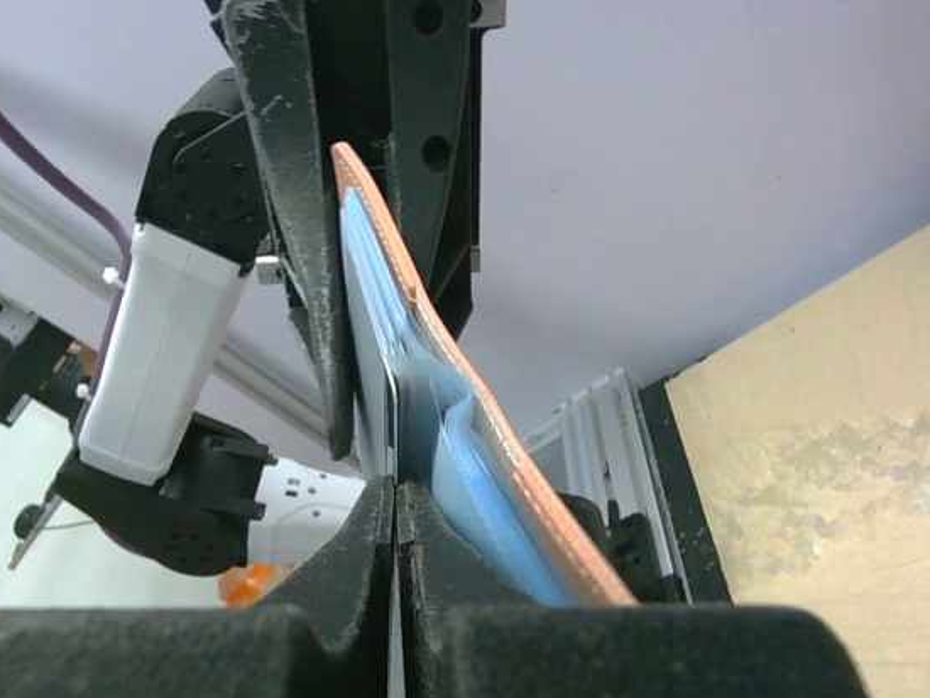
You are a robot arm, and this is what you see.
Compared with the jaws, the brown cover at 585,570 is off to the right.
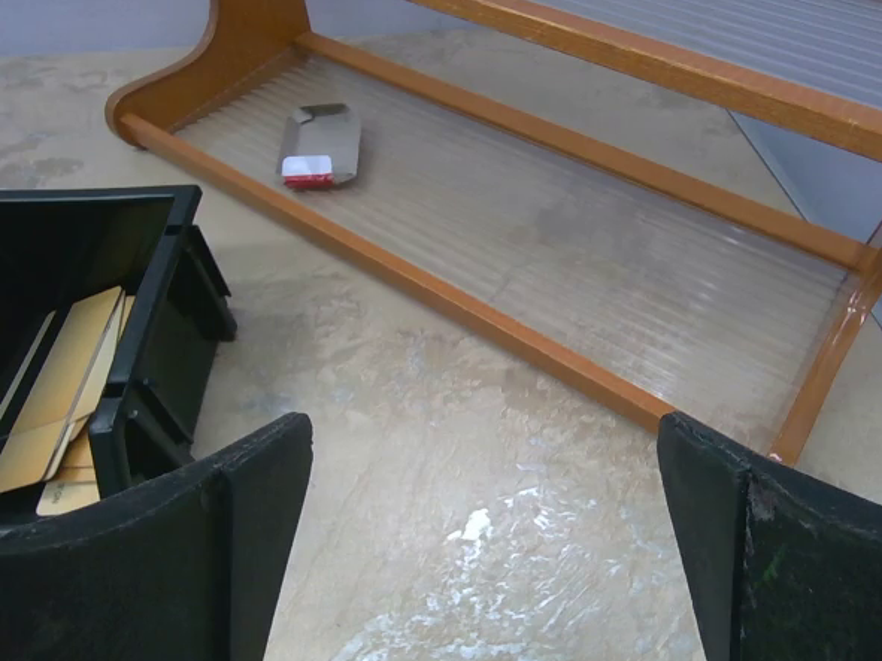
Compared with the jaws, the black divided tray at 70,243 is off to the left.
